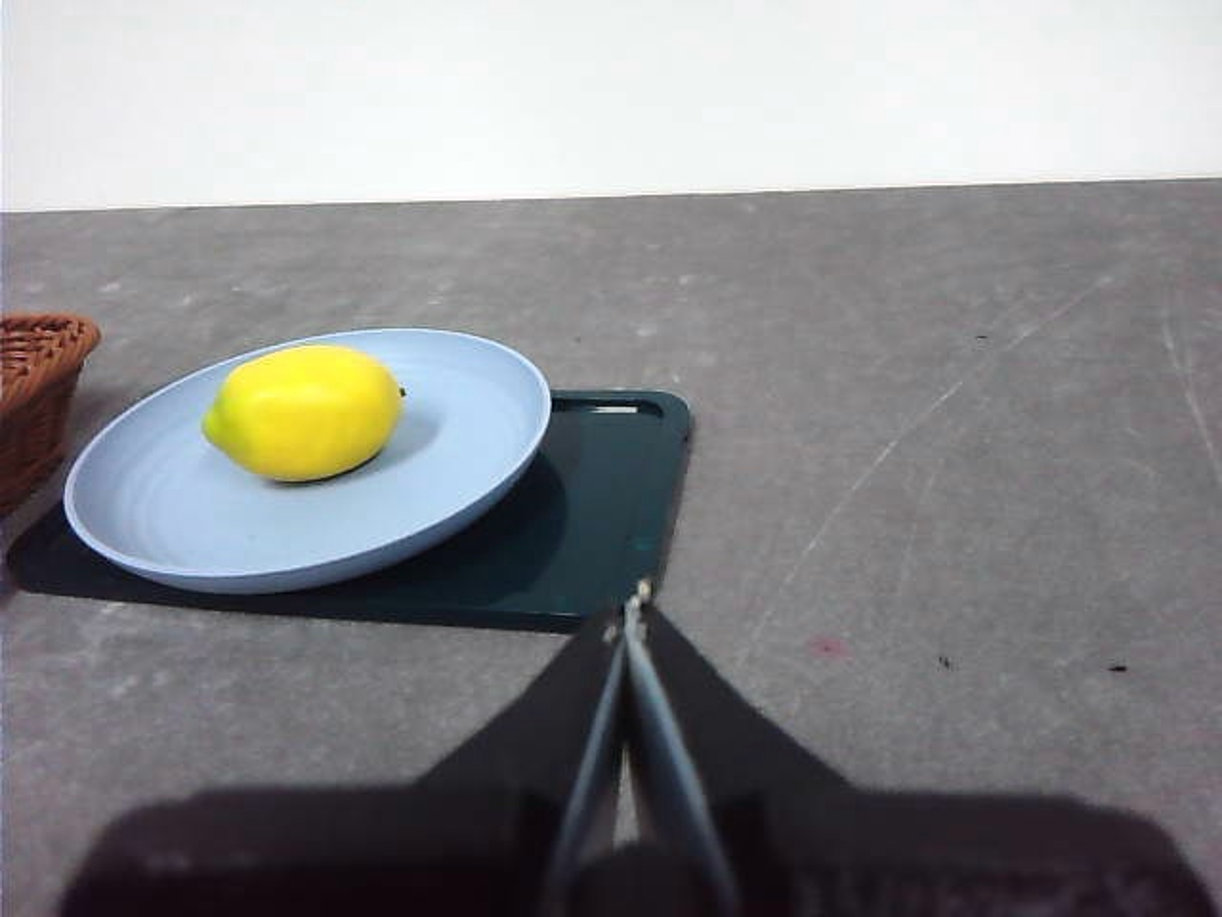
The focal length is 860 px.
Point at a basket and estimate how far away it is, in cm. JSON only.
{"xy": [44, 348], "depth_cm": 38.0}
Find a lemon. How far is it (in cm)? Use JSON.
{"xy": [308, 411], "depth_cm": 34.2}
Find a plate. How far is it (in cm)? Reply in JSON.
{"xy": [155, 497], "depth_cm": 36.4}
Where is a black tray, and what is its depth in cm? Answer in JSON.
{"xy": [579, 530], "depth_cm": 34.2}
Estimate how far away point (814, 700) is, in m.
0.269
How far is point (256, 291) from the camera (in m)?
0.604
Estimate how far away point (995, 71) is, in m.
0.652
